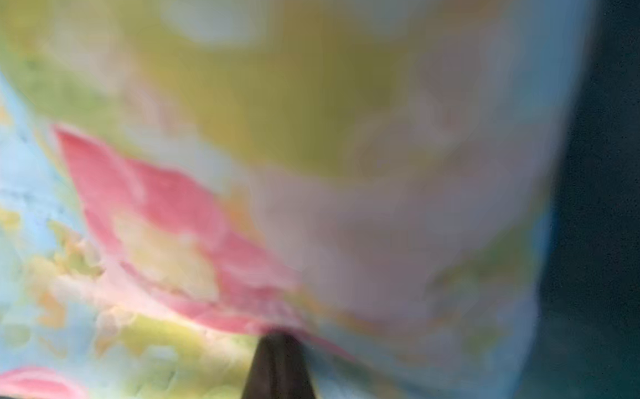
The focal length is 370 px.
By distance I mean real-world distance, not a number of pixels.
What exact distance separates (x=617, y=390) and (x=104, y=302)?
0.11m

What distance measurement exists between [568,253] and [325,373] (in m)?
0.06

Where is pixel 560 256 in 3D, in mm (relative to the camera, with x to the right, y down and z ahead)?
(38, 8, 68)

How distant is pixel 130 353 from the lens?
0.345 ft

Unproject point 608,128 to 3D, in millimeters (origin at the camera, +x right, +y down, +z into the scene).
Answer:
(37, -9, 54)

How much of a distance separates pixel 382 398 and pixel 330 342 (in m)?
0.02

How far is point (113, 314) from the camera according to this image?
10.0 centimetres

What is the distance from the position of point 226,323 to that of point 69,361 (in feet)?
0.17

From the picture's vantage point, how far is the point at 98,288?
9.3cm

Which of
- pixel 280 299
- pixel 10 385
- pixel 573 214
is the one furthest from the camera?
pixel 10 385

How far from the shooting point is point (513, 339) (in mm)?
82

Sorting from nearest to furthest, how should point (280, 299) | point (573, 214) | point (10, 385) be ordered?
point (573, 214)
point (280, 299)
point (10, 385)

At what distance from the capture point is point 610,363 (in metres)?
0.08

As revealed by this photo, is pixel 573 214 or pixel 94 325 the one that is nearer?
pixel 573 214

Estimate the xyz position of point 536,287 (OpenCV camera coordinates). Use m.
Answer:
(0.037, 0.014, 0.073)

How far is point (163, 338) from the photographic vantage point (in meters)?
0.10

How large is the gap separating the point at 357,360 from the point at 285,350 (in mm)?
16

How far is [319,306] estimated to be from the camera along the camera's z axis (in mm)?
83

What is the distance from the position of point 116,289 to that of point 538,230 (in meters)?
0.09

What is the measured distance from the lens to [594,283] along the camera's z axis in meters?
0.07

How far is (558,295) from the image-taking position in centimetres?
7.3

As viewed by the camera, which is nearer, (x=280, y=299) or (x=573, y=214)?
(x=573, y=214)

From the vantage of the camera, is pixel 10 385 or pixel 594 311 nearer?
pixel 594 311
